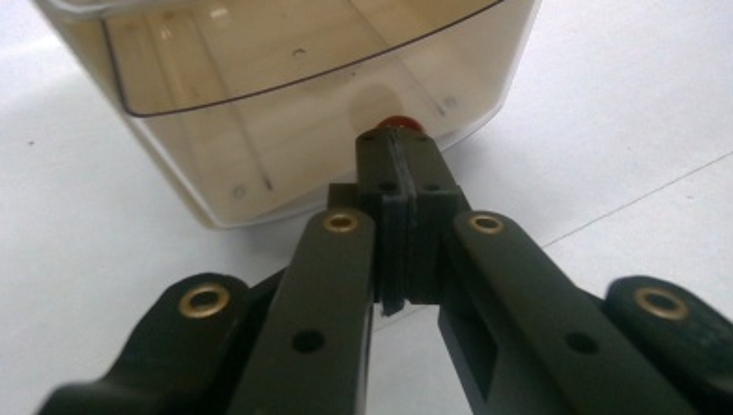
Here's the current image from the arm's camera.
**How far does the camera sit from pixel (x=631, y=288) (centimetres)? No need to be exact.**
7 cm, roughly.

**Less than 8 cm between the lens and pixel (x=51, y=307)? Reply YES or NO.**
NO

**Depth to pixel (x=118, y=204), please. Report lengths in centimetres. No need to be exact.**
About 17 cm from the camera.

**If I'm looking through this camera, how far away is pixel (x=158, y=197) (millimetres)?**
The camera is 176 mm from pixel (x=158, y=197).

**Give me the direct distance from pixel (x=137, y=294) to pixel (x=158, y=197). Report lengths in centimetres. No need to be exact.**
Roughly 4 cm in a straight line.

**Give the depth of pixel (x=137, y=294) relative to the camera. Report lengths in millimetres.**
It's about 154 mm away.

